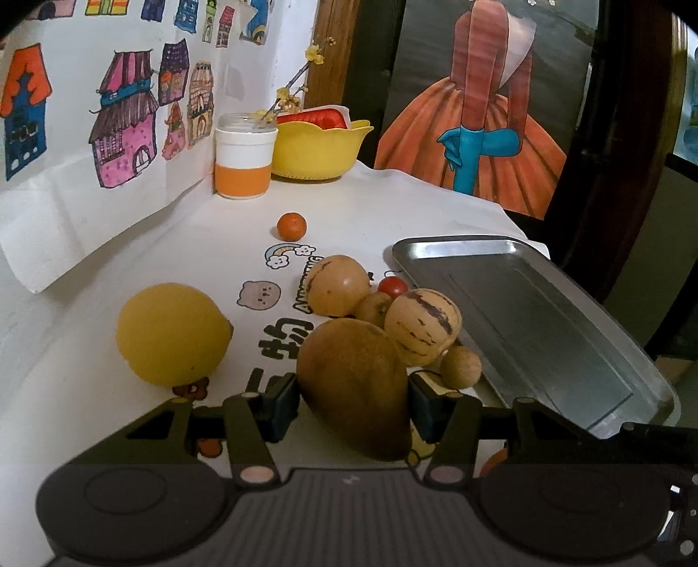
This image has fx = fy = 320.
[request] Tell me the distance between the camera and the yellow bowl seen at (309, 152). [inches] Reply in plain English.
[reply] Depth: 17.0 in.
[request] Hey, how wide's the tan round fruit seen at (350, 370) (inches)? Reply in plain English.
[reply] I'd put it at 1.8 in.
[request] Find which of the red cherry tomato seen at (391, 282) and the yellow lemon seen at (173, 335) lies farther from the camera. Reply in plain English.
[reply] the red cherry tomato
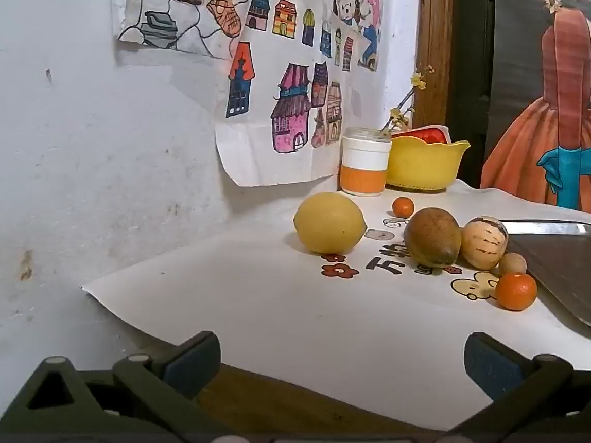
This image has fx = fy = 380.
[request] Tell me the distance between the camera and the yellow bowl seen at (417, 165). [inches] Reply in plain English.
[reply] Depth: 26.2 in.
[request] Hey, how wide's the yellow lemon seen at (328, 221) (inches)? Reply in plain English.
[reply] I'd put it at 2.5 in.
